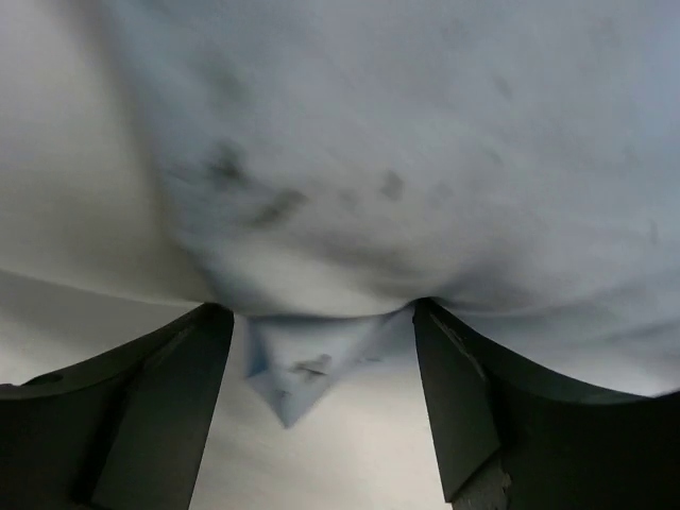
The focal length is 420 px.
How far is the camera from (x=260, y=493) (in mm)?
254

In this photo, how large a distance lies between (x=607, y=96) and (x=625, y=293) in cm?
6.9

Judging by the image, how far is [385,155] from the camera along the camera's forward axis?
123mm

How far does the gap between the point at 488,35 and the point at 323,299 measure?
0.094 m

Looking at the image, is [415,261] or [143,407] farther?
[415,261]

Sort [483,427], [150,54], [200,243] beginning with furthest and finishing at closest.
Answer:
[200,243]
[150,54]
[483,427]

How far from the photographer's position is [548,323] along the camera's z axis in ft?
0.495

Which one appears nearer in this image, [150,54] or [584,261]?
[150,54]

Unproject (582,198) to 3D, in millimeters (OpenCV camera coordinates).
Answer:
(77, -20, 131)

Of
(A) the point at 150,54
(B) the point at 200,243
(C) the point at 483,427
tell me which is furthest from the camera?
(B) the point at 200,243

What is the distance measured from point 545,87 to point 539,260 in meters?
0.053

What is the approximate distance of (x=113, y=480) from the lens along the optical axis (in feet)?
0.237

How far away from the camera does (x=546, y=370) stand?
0.273 ft

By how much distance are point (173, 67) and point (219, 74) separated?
0.040 feet

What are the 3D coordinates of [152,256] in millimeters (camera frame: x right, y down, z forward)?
(-64, -2, 142)

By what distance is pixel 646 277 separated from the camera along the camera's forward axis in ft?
0.472

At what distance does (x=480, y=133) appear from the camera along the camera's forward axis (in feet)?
0.404

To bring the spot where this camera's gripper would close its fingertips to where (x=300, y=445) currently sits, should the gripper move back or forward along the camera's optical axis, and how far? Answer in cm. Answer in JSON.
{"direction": "forward", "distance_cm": 10.3}

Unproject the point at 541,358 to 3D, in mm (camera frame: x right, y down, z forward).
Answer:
(76, 37, 157)

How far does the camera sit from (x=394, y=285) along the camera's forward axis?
0.143 m

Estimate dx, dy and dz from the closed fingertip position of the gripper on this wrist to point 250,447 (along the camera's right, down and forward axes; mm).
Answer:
(-49, 97, 103)

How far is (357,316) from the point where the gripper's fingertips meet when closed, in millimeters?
13

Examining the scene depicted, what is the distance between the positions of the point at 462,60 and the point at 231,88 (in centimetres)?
6.5

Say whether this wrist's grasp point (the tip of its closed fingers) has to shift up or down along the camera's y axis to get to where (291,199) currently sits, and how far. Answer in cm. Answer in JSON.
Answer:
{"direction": "up", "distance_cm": 3.5}

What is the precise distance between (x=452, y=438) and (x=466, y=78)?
97 mm

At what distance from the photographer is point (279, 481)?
0.257m

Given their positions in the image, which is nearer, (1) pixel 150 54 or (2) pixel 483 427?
(2) pixel 483 427
